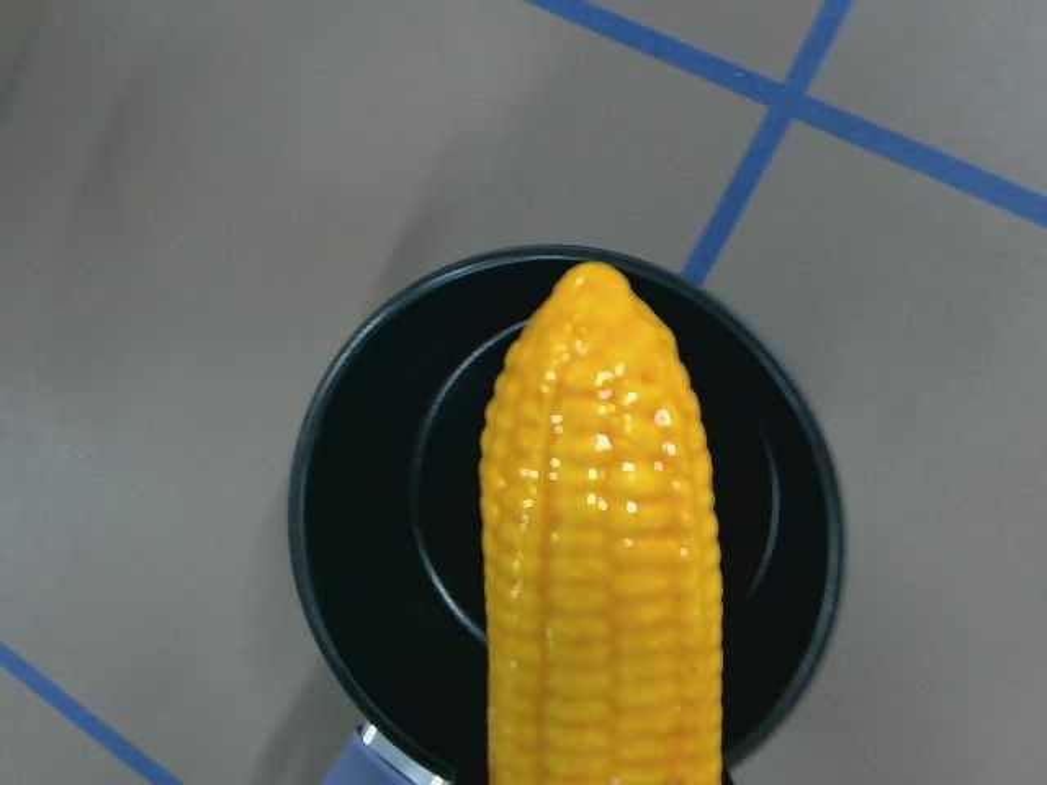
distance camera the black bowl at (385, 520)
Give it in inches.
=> 12.4
